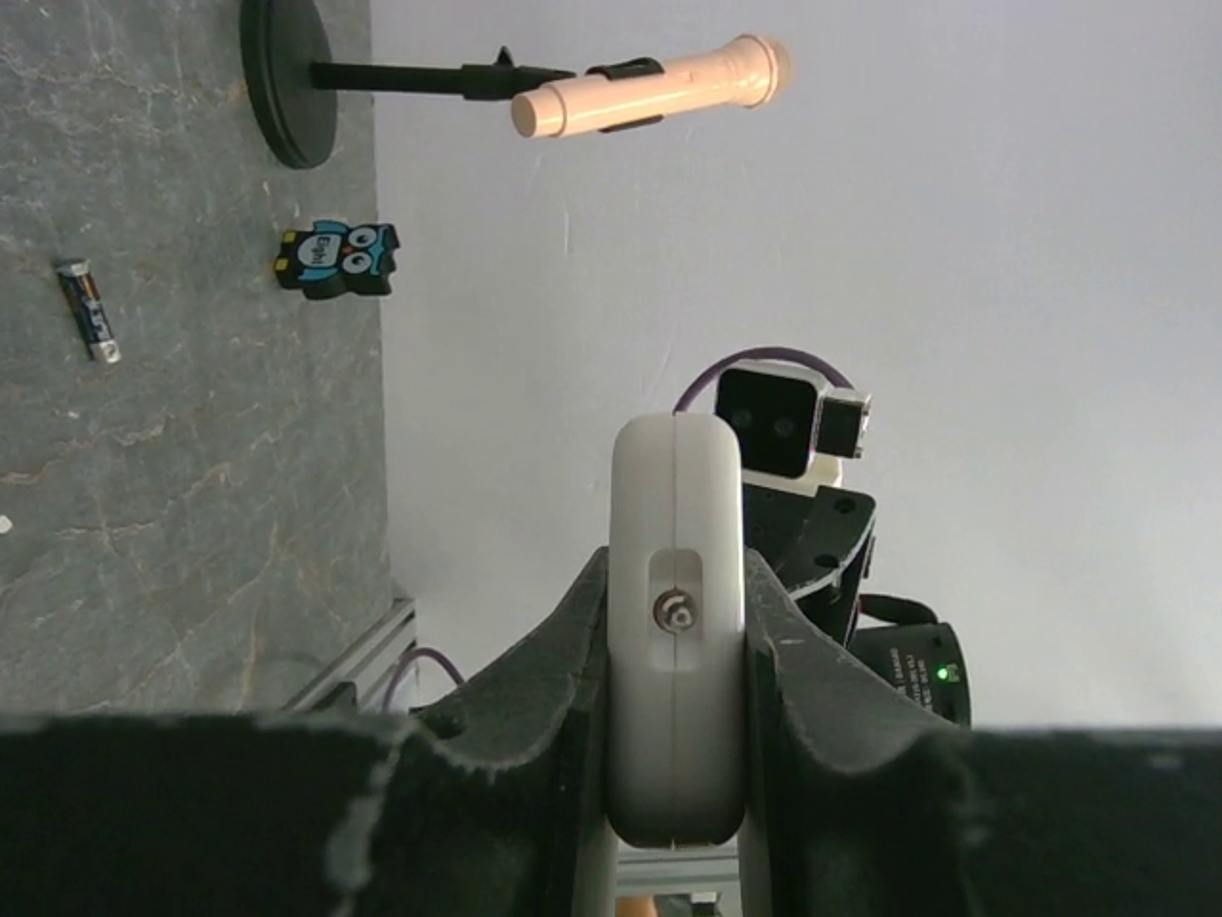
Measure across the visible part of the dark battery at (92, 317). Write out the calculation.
True size: about 4.2 cm
Edges: (69, 261), (110, 361)
Size in the image = sqrt((110 - 69)^2 + (361 - 261)^2) = 108 px
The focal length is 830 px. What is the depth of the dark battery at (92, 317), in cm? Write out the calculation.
Distance from the camera = focal length * true size / size in the image = 830 * 4.2 / 108 = 32.3 cm
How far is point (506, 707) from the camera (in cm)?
8.0
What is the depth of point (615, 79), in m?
0.51
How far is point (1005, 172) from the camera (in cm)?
83.4
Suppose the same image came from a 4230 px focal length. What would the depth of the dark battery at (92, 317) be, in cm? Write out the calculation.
Distance from the camera = focal length * true size / size in the image = 4230 * 4.2 / 108 = 164.5 cm
